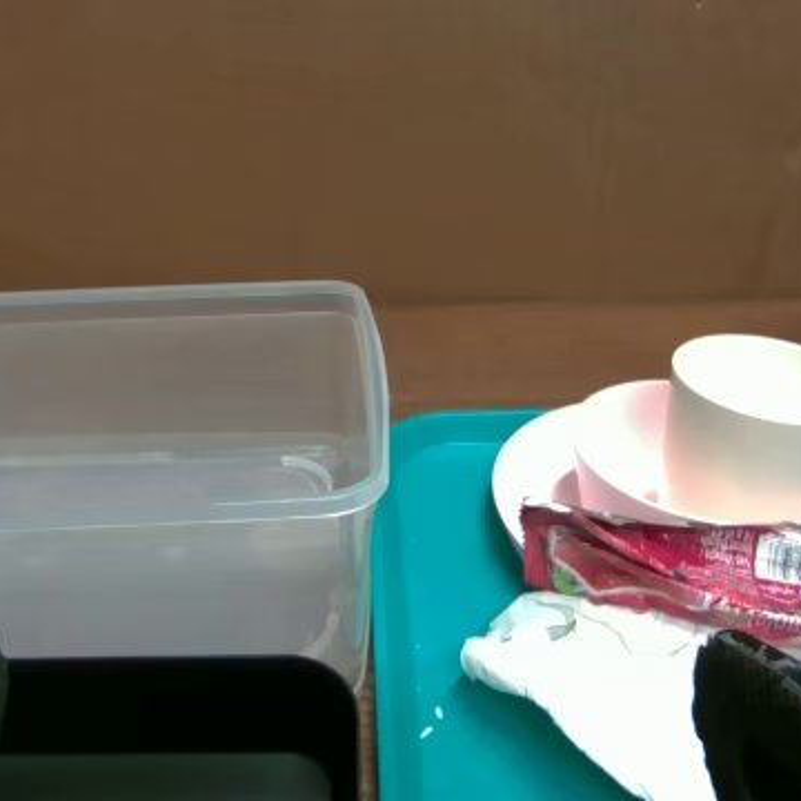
| range to the cup at (768, 399) from gripper tips | 10.7 in |
| range to the tray at (492, 753) from gripper tips | 7.6 in |
| range to the red sauce packet at (768, 581) from gripper tips | 9.4 in |
